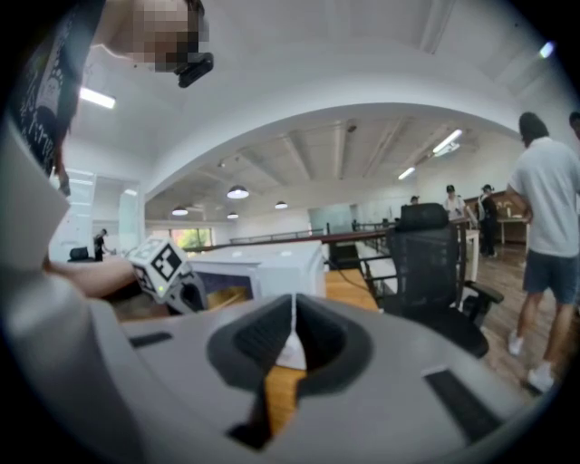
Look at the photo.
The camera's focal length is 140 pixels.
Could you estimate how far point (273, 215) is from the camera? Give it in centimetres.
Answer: 567.1 cm
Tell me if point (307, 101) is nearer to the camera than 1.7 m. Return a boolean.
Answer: True
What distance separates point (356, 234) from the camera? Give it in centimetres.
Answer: 103.0 cm
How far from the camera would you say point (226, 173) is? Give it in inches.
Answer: 158.1 in
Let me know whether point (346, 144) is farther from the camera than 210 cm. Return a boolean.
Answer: True
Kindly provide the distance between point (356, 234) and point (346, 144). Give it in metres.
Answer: 3.513 m
